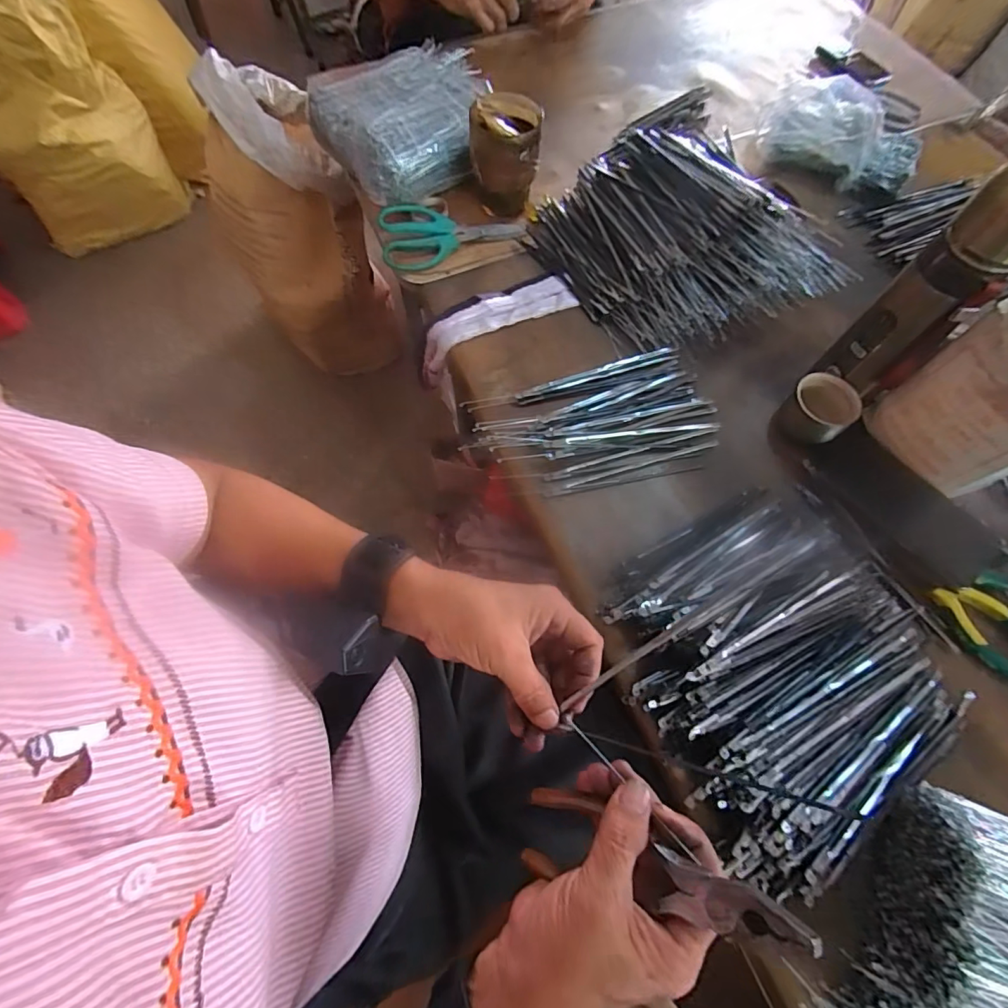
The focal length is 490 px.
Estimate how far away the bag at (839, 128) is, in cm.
67.9
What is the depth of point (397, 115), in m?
0.625
